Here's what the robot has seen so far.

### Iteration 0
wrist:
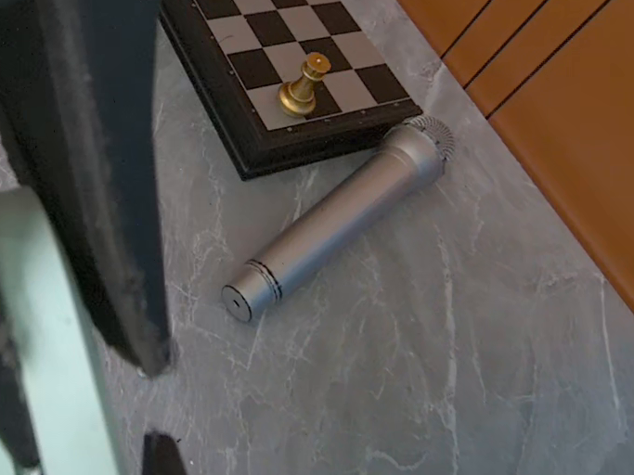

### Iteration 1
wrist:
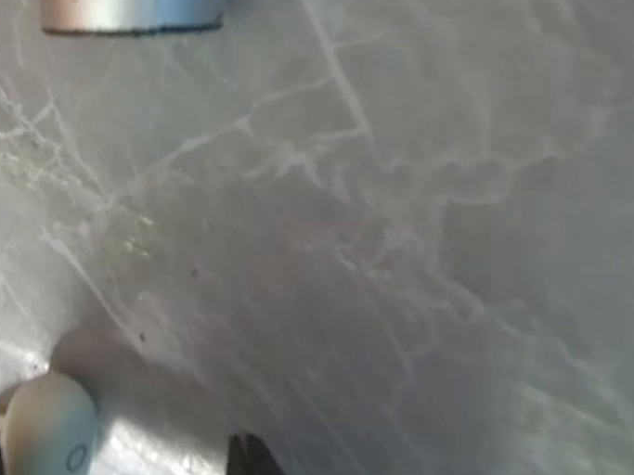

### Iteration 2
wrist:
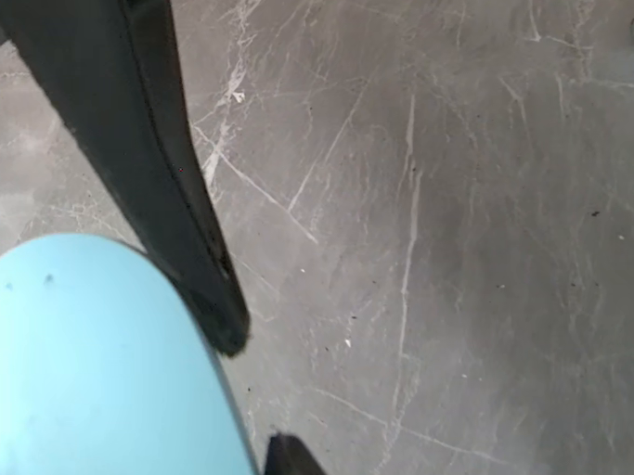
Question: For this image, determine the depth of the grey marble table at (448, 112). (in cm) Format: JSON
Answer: {"estimate_cm": 35.0}

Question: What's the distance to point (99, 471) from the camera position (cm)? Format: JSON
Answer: {"estimate_cm": 8.3}

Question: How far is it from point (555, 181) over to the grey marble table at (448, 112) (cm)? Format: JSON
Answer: {"estimate_cm": 5.4}

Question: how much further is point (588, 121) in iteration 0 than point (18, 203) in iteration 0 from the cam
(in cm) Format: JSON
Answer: {"estimate_cm": 53.1}

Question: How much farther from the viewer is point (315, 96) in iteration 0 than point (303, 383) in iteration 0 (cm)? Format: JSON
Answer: {"estimate_cm": 7.2}

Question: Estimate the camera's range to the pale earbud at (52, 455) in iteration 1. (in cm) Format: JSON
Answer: {"estimate_cm": 10.0}

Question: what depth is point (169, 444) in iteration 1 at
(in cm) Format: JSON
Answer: {"estimate_cm": 11.1}

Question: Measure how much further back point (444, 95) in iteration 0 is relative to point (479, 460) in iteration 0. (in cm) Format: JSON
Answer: {"estimate_cm": 16.7}

